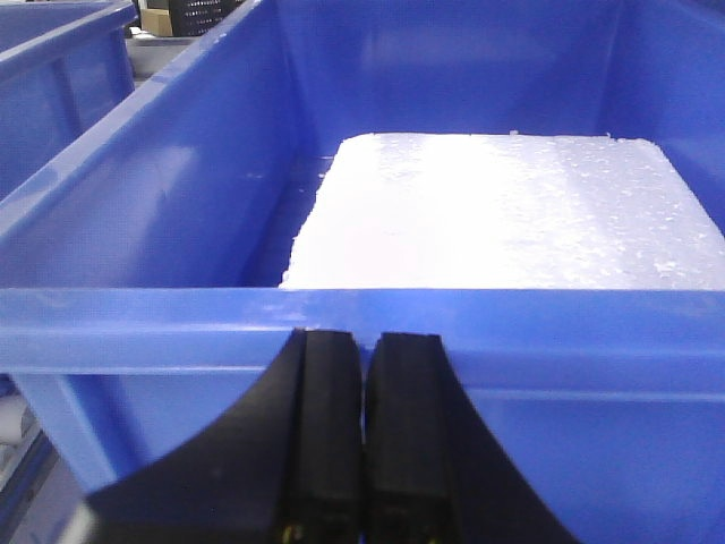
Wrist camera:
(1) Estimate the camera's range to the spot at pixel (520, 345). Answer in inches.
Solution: 4.5 inches.
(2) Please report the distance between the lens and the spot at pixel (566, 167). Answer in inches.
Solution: It's 16.1 inches away.
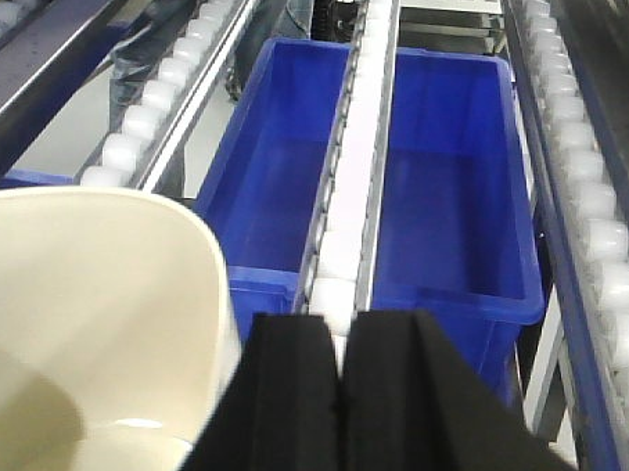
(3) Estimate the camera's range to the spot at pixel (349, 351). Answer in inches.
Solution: 4.1 inches.
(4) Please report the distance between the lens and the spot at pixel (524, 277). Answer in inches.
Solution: It's 26.1 inches away.
